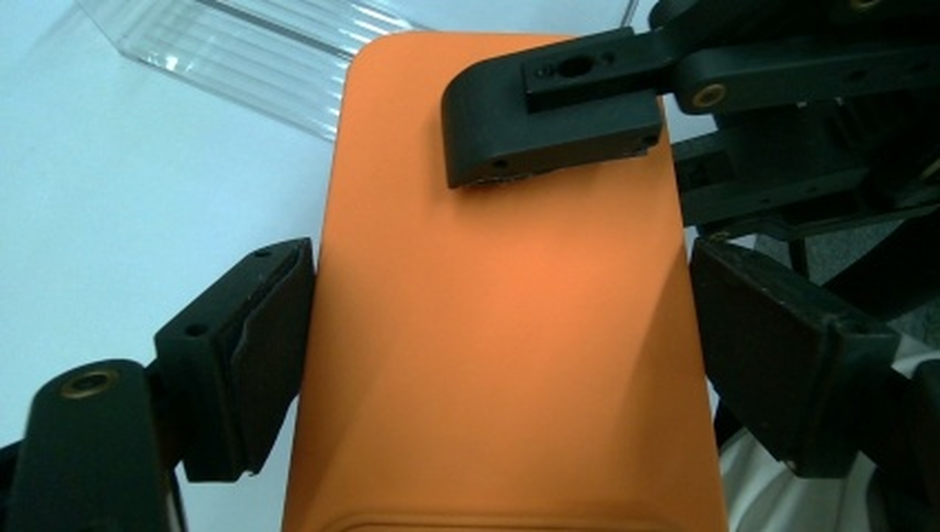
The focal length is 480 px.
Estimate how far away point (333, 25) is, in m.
0.283
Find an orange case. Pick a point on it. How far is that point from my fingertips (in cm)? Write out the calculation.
Where the fingertips would meet: at (512, 274), depth ≈ 11.2 cm
Orange case: at (504, 397), depth ≈ 7.9 cm
Ahead = object depth − fingertip depth = 7.9 − 11.2 = -3.3 cm
Right of the fingertips ≈ -0.4 cm
Down from the fingertips ≈ 2.0 cm
Distance = √(ahead² + right² + down²) = √((-3.3)² + (-0.4)² + 2.0²) = 3.9 cm
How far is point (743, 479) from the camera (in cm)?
26.6
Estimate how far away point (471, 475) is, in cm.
7.4
